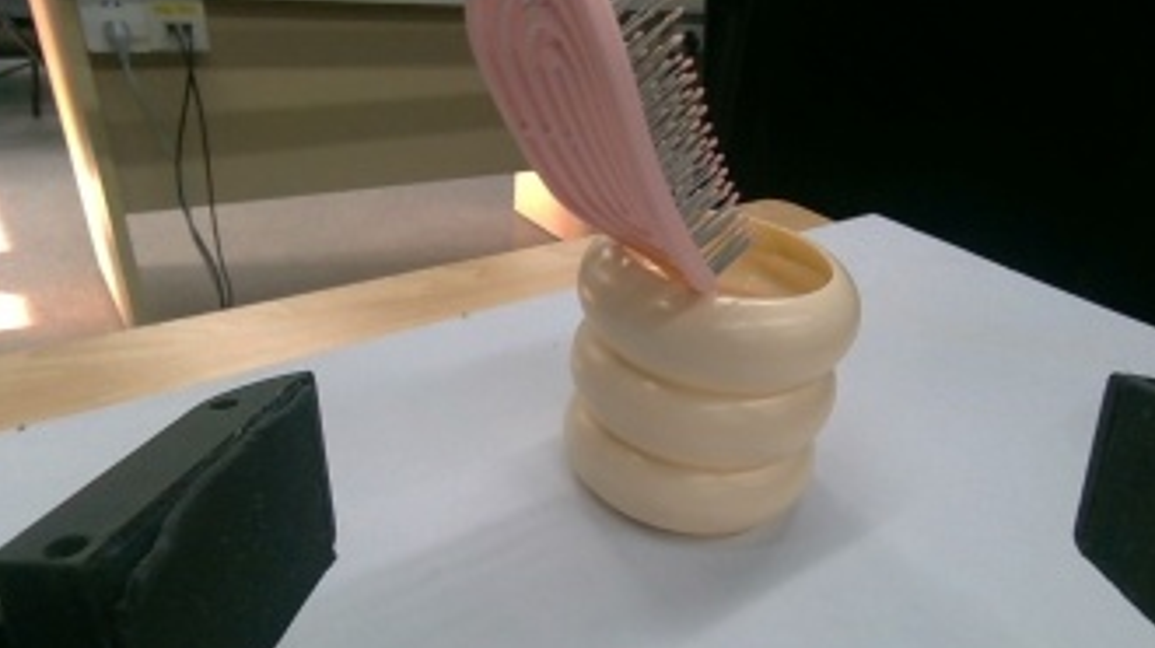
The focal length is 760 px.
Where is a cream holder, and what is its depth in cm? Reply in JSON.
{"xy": [701, 369], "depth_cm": 24.8}
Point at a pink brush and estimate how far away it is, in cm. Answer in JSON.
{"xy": [582, 64], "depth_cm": 18.3}
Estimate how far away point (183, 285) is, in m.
1.765
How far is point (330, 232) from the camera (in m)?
2.126
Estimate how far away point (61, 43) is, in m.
1.185
